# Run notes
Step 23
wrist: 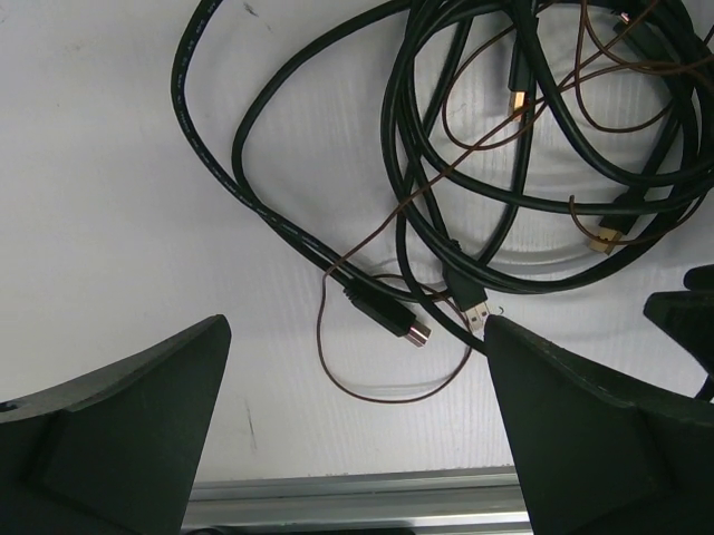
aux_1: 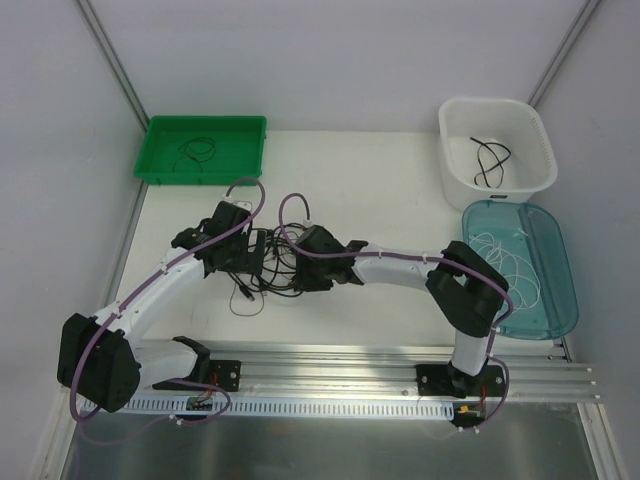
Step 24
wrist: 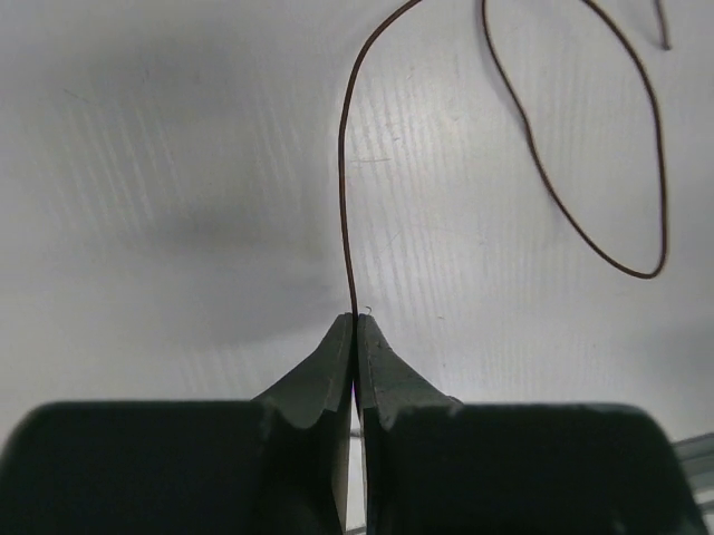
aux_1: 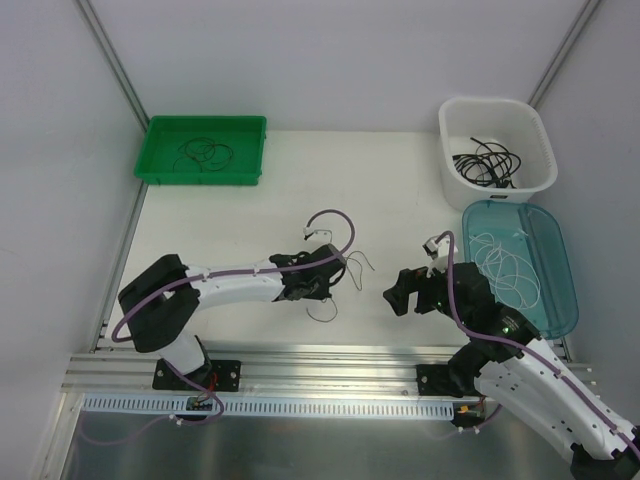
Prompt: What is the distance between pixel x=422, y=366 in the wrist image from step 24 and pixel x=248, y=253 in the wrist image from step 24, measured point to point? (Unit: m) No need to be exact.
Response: Looks like 0.09 m.

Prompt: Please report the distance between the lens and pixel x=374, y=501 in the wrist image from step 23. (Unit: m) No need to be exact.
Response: That's 0.30 m.

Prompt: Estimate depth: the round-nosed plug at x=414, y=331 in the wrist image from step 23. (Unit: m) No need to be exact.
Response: Roughly 0.24 m from the viewpoint.

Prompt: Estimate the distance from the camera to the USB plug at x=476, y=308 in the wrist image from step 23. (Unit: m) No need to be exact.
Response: It's 0.24 m away.

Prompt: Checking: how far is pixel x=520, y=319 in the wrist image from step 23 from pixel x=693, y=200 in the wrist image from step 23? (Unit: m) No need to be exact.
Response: Estimated: 0.10 m.

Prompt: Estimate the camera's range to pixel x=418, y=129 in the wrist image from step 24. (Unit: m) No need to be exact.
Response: About 0.15 m from the camera.

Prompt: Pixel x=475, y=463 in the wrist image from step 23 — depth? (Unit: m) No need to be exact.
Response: The camera is 0.28 m from pixel x=475, y=463 in the wrist image from step 23.

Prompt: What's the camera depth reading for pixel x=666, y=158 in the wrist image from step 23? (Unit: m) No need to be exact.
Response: The camera is 0.20 m from pixel x=666, y=158 in the wrist image from step 23.

